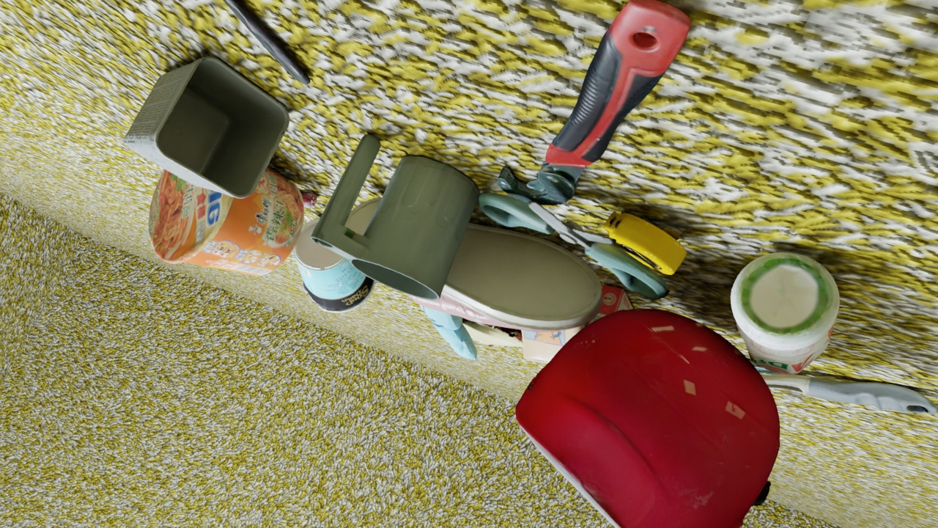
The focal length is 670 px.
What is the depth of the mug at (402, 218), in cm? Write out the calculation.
Edges: (334, 192), (461, 242)
Physical span ≈ 11.7 cm
Span in the image = √((461 - 334)² + (242 - 192)²) = 136 px
Depth = focal length · physical span / span in the image = 670 · 11.7 / 136 = 57.6 cm
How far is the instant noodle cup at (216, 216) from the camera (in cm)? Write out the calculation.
Edges: (149, 221), (302, 221)
Physical span ≈ 17.3 cm
Span in the image = 302 - 149 = 153 px
Depth = focal length · physical span / span in the image = 670 · 17.3 / 153 = 75.8 cm
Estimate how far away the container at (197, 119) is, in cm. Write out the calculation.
Edges: (151, 91), (270, 161)
Physical span ≈ 12.1 cm
Span in the image = √((270 - 151)² + (161 - 91)²) = 138 px
Depth = focal length · physical span / span in the image = 670 · 12.1 / 138 = 58.7 cm
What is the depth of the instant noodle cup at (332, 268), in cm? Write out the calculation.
Edges: (300, 231), (364, 300)
Physical span ≈ 13.1 cm
Span in the image = √((364 - 300)² + (300 - 231)²) = 94 px
Depth = focal length · physical span / span in the image = 670 · 13.1 / 94 = 93.4 cm
